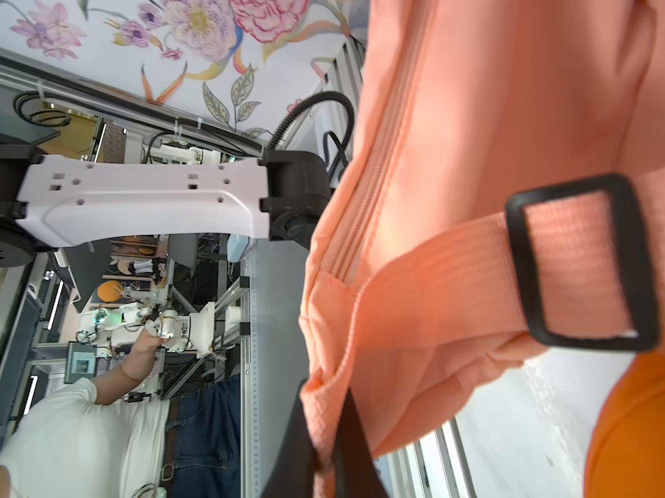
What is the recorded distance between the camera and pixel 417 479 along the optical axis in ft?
0.89

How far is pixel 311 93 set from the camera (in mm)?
541

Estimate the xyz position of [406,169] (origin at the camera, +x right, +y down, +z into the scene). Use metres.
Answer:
(0.029, -0.029, 0.110)

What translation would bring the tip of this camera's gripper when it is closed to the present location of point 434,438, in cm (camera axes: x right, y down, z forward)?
(9.4, 11.2, 16.4)

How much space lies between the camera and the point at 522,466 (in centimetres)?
20.6

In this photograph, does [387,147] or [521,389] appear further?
[521,389]

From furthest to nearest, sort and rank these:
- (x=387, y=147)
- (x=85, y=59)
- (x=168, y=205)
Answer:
(x=85, y=59), (x=168, y=205), (x=387, y=147)

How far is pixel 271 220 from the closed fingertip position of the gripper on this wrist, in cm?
19.3

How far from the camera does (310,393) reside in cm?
7.4

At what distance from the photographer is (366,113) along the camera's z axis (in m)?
0.11

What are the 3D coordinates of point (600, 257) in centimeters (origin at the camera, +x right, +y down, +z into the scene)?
(6.9, 0.2, 7.4)

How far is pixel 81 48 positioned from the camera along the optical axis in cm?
40.3

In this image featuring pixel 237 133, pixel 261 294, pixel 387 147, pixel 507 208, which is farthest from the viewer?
pixel 261 294

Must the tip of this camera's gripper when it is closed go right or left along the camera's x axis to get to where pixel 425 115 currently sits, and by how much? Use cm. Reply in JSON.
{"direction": "right", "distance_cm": 4.0}

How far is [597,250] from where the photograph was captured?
0.244 ft

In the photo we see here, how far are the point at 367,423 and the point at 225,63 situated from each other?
547 millimetres

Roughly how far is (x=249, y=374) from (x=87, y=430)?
1.612ft

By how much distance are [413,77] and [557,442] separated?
228 millimetres

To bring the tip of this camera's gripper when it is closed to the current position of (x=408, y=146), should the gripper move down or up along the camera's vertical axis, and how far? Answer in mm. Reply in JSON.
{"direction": "up", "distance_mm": 85}

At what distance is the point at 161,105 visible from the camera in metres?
0.50

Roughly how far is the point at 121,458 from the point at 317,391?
3.200 feet

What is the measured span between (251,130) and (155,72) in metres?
0.19

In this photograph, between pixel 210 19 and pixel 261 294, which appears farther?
pixel 261 294

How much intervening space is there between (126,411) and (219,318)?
33.7 cm

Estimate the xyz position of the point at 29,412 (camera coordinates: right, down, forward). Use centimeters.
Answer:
(-83.0, 41.7, 74.3)

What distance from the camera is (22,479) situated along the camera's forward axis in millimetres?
646

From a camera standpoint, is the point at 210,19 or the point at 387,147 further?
the point at 210,19
